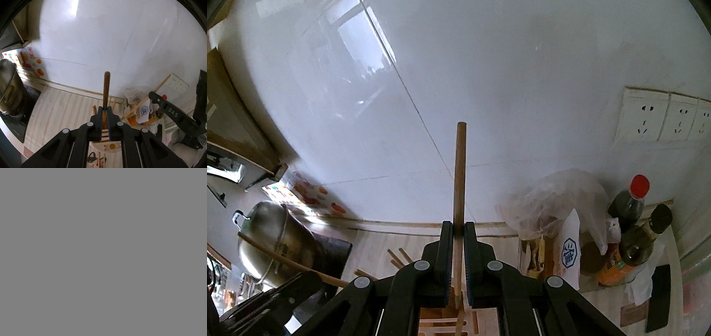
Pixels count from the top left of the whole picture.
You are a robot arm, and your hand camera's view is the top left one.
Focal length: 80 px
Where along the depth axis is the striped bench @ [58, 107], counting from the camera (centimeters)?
approx. 39 cm

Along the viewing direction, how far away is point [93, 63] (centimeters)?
approx. 30 cm

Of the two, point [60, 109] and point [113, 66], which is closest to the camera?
point [113, 66]

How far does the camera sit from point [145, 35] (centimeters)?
approx. 18 cm

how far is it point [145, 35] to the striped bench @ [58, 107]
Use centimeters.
approx. 52 cm

